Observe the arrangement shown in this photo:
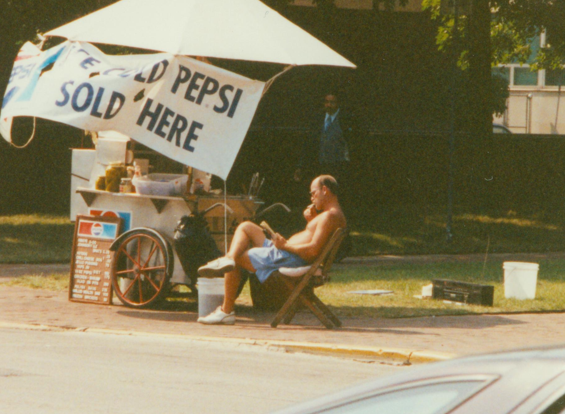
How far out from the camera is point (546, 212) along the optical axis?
24.5 metres

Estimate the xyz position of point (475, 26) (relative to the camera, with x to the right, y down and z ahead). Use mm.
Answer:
(3973, -3716, 23297)

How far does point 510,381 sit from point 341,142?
16.2 meters

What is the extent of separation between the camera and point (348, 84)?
31212 mm

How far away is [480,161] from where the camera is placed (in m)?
24.2

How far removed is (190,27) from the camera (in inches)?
481

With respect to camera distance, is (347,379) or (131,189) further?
(131,189)

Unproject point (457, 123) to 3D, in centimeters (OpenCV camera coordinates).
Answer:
(443, -212, 2860)

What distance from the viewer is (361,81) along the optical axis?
3167 cm

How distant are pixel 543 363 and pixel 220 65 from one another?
21622 millimetres

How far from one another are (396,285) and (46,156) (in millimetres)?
12323

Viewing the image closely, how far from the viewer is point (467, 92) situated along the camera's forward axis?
26.0 metres

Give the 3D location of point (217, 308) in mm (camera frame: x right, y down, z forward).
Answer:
(-669, 1046, 11690)

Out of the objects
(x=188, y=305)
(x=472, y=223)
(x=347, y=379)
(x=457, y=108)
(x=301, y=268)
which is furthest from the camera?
(x=457, y=108)

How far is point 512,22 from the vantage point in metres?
26.2

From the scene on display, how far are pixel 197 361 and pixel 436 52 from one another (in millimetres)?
24599

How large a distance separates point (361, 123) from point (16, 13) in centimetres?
806

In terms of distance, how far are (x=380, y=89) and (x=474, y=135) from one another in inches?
323

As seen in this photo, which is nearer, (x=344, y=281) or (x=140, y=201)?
(x=140, y=201)

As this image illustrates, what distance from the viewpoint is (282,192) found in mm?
24577

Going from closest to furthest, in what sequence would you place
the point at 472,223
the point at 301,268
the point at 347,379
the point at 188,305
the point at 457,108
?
the point at 347,379, the point at 301,268, the point at 188,305, the point at 472,223, the point at 457,108

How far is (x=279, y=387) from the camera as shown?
826 cm

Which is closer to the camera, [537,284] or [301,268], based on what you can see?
[301,268]
